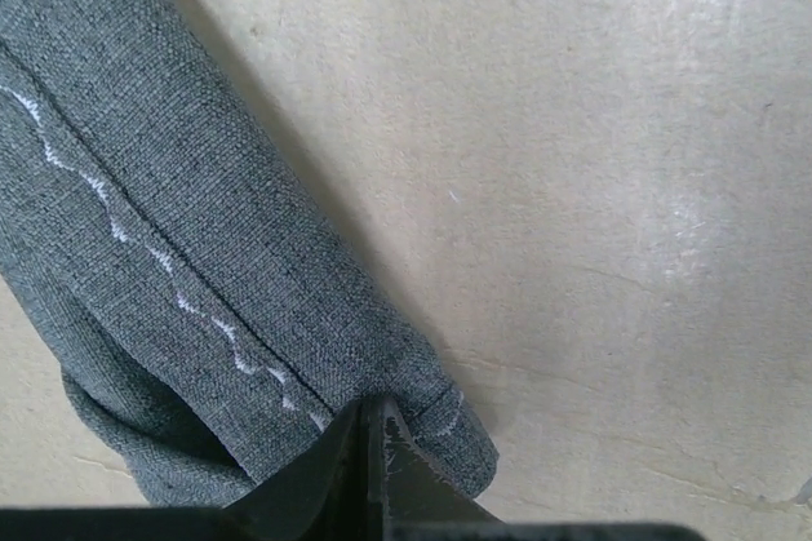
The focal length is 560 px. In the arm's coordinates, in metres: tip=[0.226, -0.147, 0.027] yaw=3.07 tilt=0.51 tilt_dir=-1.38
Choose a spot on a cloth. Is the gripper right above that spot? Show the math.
Cloth: at (220, 326)
Spot straight below the gripper: (383, 379)
Gap right in the picture ≈ -0.037 m
Gap up in the picture ≈ 0.024 m
Picture right, in the arm's axes = (cos(yaw), sin(yaw)) = (cos(3.07), sin(3.07)) = (-0.997, 0.072)
Picture up, in the arm's axes = (-sin(yaw), cos(yaw)) = (-0.072, -0.997)
Move = gap right * picture right + gap up * picture up = -0.037 * (-0.997, 0.072) + 0.024 * (-0.072, -0.997) = (0.035, -0.027) m
Goal = tip + move = (0.226, -0.147) + (0.035, -0.027) = (0.261, -0.174) m
Length of the move = sqrt(0.035^2 + (-0.027)^2) = 0.044 m
Lined up (within 0.02 m)? 0.044 >= 0.02, so no
